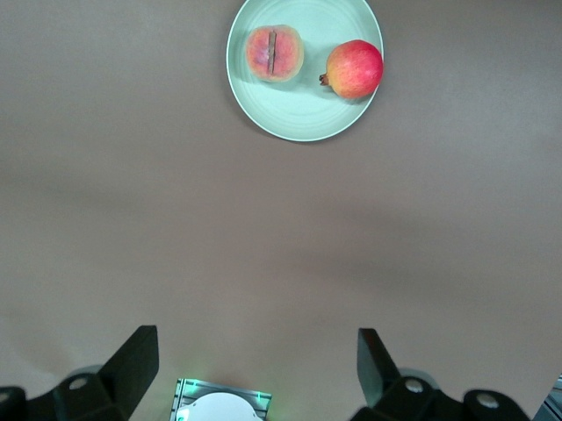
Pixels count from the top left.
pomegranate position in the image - (356, 68)
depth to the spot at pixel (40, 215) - 57.3 cm
